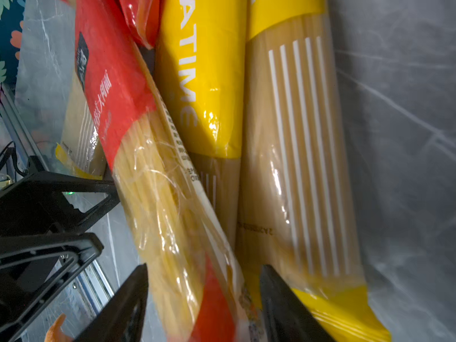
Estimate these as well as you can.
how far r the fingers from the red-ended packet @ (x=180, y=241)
That's about 19 millimeters.
